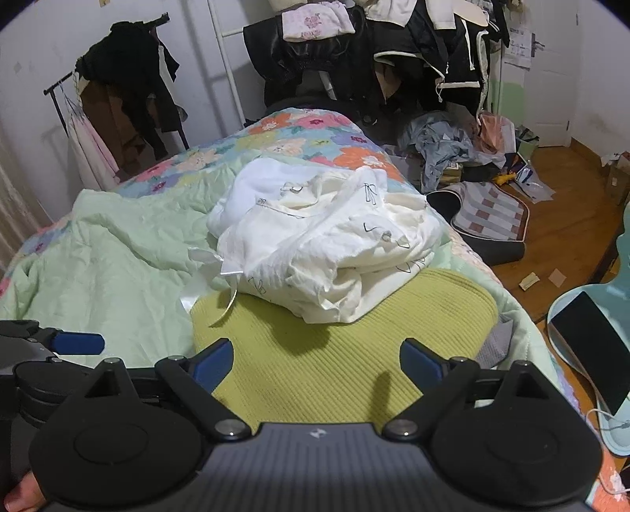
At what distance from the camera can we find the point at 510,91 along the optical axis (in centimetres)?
129.0

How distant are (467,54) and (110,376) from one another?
1.35 metres

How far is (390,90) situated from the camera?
1060mm

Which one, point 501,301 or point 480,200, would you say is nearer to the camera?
point 501,301

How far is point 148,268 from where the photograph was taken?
46.4 centimetres

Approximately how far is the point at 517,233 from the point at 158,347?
4.685 feet

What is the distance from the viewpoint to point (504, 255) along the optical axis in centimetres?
108.6

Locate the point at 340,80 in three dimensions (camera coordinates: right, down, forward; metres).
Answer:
(0.098, -0.772, 1.008)

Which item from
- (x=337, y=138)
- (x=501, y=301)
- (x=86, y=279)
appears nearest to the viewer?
(x=501, y=301)

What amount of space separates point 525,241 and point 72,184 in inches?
96.11

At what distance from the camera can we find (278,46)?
33.66 inches

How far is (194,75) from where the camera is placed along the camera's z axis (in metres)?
1.07

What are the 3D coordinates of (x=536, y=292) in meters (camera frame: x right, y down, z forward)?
(0.906, 0.088, 0.957)

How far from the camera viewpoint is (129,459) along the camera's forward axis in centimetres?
3.9

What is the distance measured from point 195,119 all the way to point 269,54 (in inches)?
21.84

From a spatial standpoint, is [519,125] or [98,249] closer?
[98,249]

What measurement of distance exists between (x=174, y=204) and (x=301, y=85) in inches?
31.38

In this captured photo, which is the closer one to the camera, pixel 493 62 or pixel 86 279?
pixel 86 279

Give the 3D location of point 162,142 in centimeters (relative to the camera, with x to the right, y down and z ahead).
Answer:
(-63.1, -52.6, 99.9)

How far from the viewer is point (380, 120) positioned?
4.004 ft

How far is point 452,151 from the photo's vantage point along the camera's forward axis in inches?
43.71

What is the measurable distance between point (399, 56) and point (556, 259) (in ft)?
3.74

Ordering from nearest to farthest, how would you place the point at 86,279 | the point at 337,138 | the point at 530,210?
the point at 86,279
the point at 337,138
the point at 530,210
